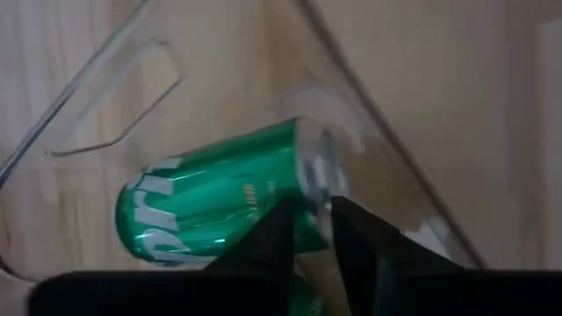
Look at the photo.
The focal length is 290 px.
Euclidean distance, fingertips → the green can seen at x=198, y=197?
0.049m.
